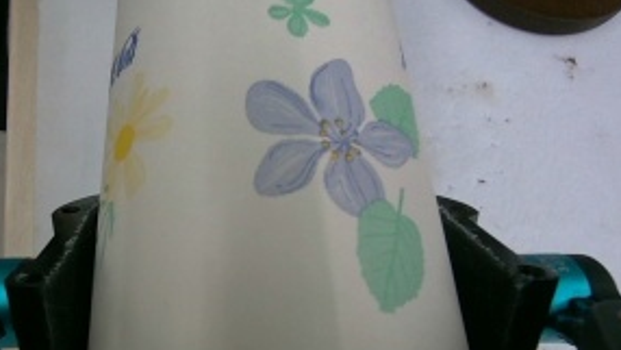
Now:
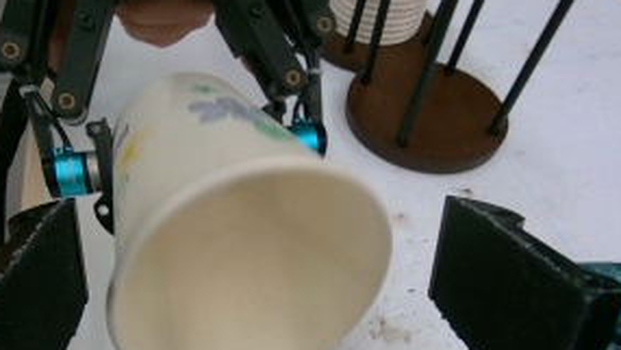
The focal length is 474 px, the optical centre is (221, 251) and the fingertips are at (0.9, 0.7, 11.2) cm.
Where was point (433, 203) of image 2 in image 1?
[526, 73]
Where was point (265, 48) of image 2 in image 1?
out of view
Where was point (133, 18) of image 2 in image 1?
out of view
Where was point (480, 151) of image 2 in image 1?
[603, 7]
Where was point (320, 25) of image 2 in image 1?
out of view
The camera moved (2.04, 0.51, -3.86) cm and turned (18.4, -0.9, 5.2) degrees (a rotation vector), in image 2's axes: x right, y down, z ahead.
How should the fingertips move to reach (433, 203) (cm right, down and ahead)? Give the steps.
Match in image 1: (526, 73)
Lens distortion: small
With the camera's turn undone = (526, 73) rotated by (-18.4, 0.9, -5.2) degrees = (505, 207)
Shift in x = 505 - 433 = 72 px
Pixels from centre = 505 - 221 = 284 px
Depth = (focal length * move right - pixels from centre * move ahead) / shift = (474 * 2.04 - 284 * (-3.86)) / 72 = (966.96 - (-1096.24)) / 72 = 2063.2 / 72 = 28.7 cm
Right of the camera = (x - centre x) * depth / focal length = (433 - 221) * 28.7 / 474 = 12.8 cm
Down from the camera = (y - centre y) * depth / focal length = (203 - 251) * 28.7 / 474 = -2.9 cm
Offset = (right, down, depth) - fingertips = (12.8, -2.9, 28.7) - (0.9, 0.7, 11.2) = (11.9, -3.6, 17.5) cm
Between the fingers? no
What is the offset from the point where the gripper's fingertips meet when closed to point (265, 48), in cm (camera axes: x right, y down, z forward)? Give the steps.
Match in image 1: out of view, so can't triangulate
Estimated depth ~ 16.1 cm
Right of the camera = (x - centre x) * depth / focal length = (265 - 221) * 16.1 / 474 = 1.5 cm
Down from the camera = (y - centre y) * depth / focal length = (48 - 251) * 16.1 / 474 = -6.9 cm
Offset = (right, down, depth) - fingertips = (1.5, -6.9, 16.1) - (0.9, 0.7, 11.2) = (0.6, -7.6, 4.9) cm
Between the fingers? no
